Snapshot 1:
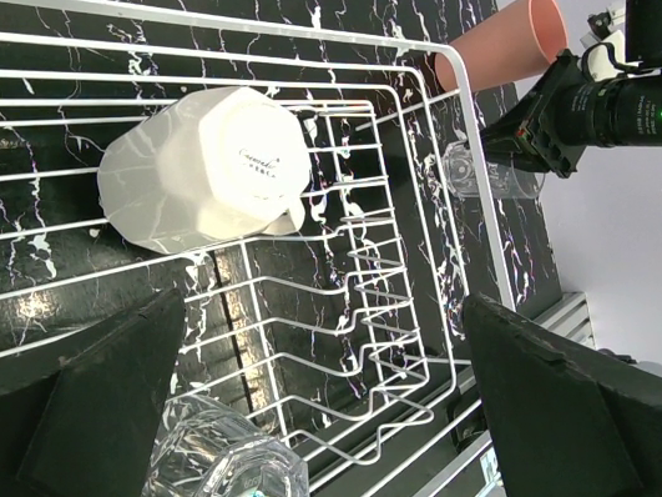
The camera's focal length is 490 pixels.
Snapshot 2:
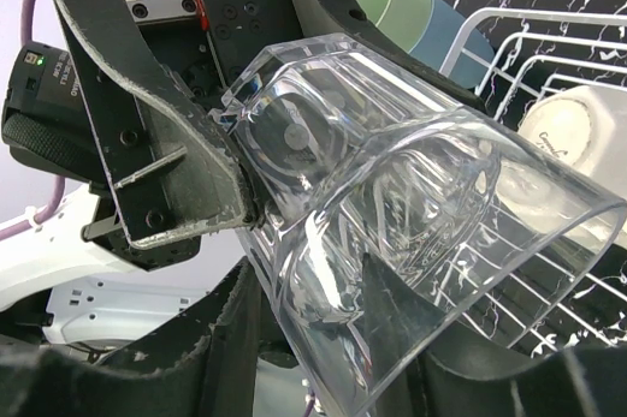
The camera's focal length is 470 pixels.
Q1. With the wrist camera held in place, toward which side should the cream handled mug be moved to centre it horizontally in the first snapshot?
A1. right

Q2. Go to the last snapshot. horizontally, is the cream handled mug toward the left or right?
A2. right

